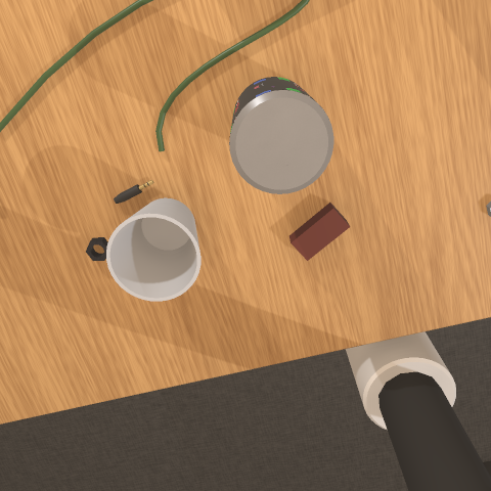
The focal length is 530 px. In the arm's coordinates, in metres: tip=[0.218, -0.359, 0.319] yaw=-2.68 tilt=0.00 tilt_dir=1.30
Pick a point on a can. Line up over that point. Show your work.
Can: pixel (279, 136)
Where the gripper would land: (260, 133)
Error right in the image ≈ 0.013 m
Error up in the image ≈ -0.002 m
Image right, in the arm's axes = (cos(yaw), sin(yaw)) = (cos(-2.68), sin(-2.68)) = (-0.895, -0.445)
Image up, in the arm's axes = (-sin(yaw), cos(yaw)) = (0.445, -0.895)
Move = error right × image right + error up × image up = 0.013 × (-0.895, -0.445) + (-0.002) × (0.445, -0.895) = (-0.013, -0.004) m
New position = tip + move = (0.218, -0.359) + (-0.013, -0.004) = (0.205, -0.363) m
Distance to move = √((-0.013)² + (-0.004)²) = 0.014 m
Lined up before the move (within 0.02 m)? 0.014 < 0.02, so yes
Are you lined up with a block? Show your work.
Block: pixel (318, 231)
Where the gripper would land: (260, 133)
Error right in the image ≈ 0.055 m
Error up in the image ≈ -0.102 m
Image right, in the arm's axes = (cos(yaw), sin(yaw)) = (cos(-2.68), sin(-2.68)) = (-0.895, -0.445)
Image up, in the arm's axes = (-sin(yaw), cos(yaw)) = (0.445, -0.895)
Move = error right × image right + error up × image up = 0.055 × (-0.895, -0.445) + (-0.102) × (0.445, -0.895) = (-0.095, 0.067) m
New position = tip + move = (0.218, -0.359) + (-0.095, 0.067) = (0.123, -0.292) m
Distance to move = √((-0.095)² + 0.067²) = 0.116 m
Lined up (within 0.02 m)? 0.116 ≥ 0.02, so no
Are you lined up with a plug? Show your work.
Plug: pixel (131, 192)
Where the gripper would land: (260, 133)
Error right in the image ≈ -0.109 m
Error up in the image ≈ -0.070 m
Image right, in the arm's axes = (cos(yaw), sin(yaw)) = (cos(-2.68), sin(-2.68)) = (-0.895, -0.445)
Image up, in the arm's axes = (-sin(yaw), cos(yaw)) = (0.445, -0.895)
Move = error right × image right + error up × image up = -0.109 × (-0.895, -0.445) + (-0.070) × (0.445, -0.895) = (0.066, 0.111) m
New position = tip + move = (0.218, -0.359) + (0.066, 0.111) = (0.284, -0.248) m
Distance to move = √(0.066² + 0.111²) = 0.129 m
Lined up (within 0.02 m)? 0.129 ≥ 0.02, so no
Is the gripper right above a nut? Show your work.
Nut: pixel (92, 252)
Where the gripper would land: (260, 133)
Error right in the image ≈ -0.150 m
Error up in the image ≈ -0.128 m
Image right, in the arm's axes = (cos(yaw), sin(yaw)) = (cos(-2.68), sin(-2.68)) = (-0.895, -0.445)
Image up, in the arm's axes = (-sin(yaw), cos(yaw)) = (0.445, -0.895)
Move = error right × image right + error up × image up = -0.150 × (-0.895, -0.445) + (-0.128) × (0.445, -0.895) = (0.077, 0.181) m
New position = tip + move = (0.218, -0.359) + (0.077, 0.181) = (0.295, -0.178) m
Distance to move = √(0.077² + 0.181²) = 0.197 m
Lined up (within 0.02 m)? 0.197 ≥ 0.02, so no
